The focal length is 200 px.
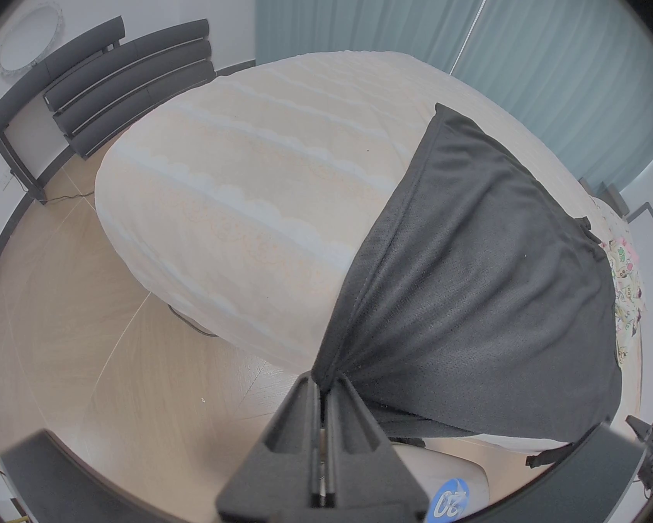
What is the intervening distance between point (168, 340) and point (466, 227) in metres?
0.649

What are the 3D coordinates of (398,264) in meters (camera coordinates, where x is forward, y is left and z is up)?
(0.121, -0.044, -0.002)

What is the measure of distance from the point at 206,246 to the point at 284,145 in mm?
106

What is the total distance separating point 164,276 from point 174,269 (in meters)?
0.042

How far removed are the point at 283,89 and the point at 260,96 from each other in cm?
4.1

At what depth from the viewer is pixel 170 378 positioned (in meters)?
0.382

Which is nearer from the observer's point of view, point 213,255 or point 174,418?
point 213,255

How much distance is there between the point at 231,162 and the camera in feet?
0.451

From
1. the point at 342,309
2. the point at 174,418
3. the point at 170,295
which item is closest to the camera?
the point at 342,309

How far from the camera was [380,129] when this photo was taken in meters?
0.198

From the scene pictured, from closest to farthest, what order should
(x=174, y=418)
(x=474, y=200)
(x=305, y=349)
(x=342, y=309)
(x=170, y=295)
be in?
1. (x=342, y=309)
2. (x=305, y=349)
3. (x=474, y=200)
4. (x=170, y=295)
5. (x=174, y=418)

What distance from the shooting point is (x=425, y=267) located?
0.405 feet

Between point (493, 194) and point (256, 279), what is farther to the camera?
point (493, 194)

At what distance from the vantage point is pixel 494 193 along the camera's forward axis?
0.176 m

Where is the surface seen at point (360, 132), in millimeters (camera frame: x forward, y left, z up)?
(186, -36, 133)

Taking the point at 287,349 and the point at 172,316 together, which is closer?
the point at 287,349

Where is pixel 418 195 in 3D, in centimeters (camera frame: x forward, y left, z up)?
(14.8, -7.2, 5.2)

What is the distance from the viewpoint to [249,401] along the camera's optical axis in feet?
1.317

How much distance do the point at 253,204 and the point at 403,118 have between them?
24.2 centimetres

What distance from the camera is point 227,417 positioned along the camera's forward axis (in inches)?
14.67

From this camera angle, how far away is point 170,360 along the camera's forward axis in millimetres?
401

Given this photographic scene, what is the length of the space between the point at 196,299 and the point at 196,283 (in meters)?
0.026

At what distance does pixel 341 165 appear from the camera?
0.505 feet
